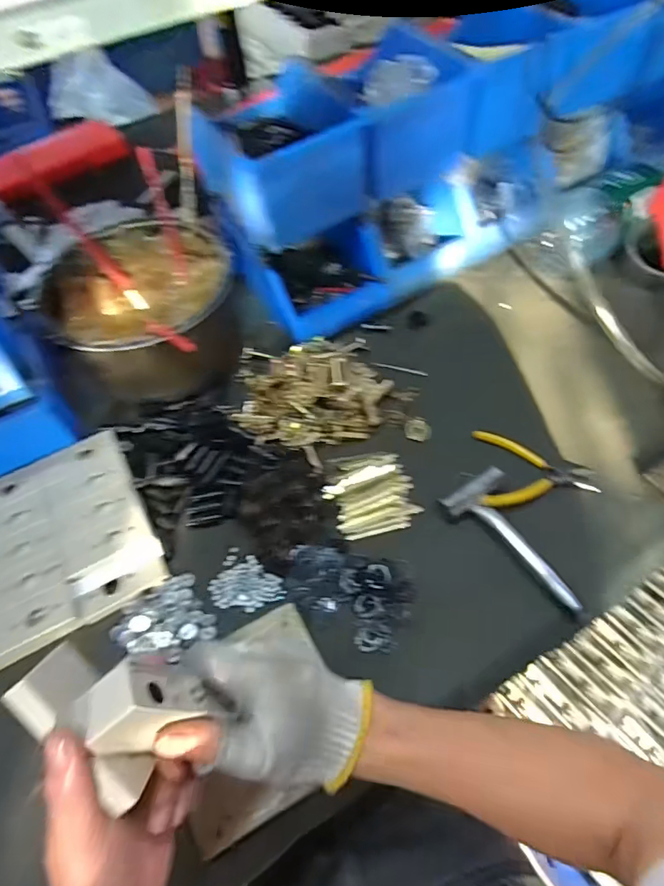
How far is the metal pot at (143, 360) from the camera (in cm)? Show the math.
Edges: (49, 337), (234, 273)
True size across the line of sight ≈ 26.2 cm
Apparent size = √((234 - 49)² + (337 - 273)²) = 196 px
Focal length ≈ 500 px
Depth = focal length × true size / apparent size = 500 × 26.2 / 196 = 66.8 cm
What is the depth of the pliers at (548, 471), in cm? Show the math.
Edges: (472, 433), (600, 493)
True size across the line of sight ≈ 16.1 cm
Apparent size = √((600 - 472)² + (493 - 433)²) = 141 px
Depth = focal length × true size / apparent size = 500 × 16.1 / 141 = 57.1 cm
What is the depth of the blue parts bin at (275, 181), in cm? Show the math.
Edges: (210, 194), (362, 119)
True size across the line of sight ≈ 20.9 cm
Apparent size = √((362 - 210)² + (194 - 119)²) = 169 px
Depth = focal length × true size / apparent size = 500 × 20.9 / 169 = 61.8 cm
